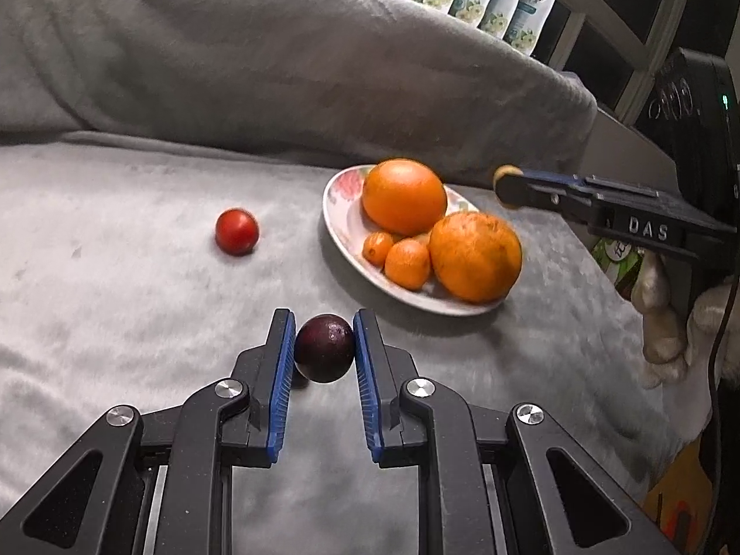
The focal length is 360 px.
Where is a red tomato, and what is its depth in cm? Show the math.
Position in the image: (235, 230)
Opposite edges: (237, 208), (237, 254)
Apparent span = 254 - 208 = 46 px
Real span ~ 3.3 cm
Depth = focal length * real span / apparent span = 360 * 3.3 / 46 = 25.8 cm
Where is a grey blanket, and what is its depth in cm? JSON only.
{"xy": [46, 285], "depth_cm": 18.2}
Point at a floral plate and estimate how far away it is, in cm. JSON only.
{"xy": [346, 198], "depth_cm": 31.4}
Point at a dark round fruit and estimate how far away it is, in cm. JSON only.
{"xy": [323, 354], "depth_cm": 10.9}
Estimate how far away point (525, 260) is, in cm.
35.8
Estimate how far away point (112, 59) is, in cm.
26.0
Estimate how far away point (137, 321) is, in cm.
19.2
